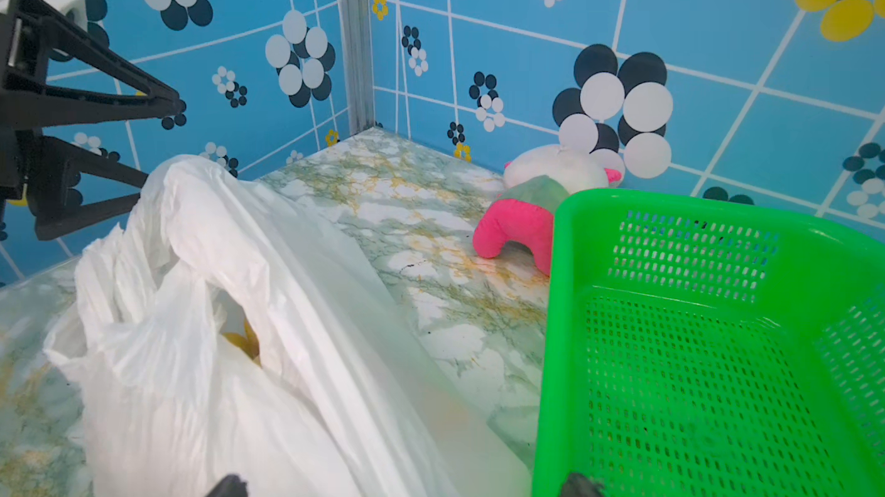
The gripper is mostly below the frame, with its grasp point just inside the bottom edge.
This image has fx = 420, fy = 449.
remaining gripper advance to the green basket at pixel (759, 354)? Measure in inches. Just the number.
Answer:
9.2
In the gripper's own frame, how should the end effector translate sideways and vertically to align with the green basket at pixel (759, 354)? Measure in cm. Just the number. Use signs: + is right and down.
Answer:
32.3, 15.7
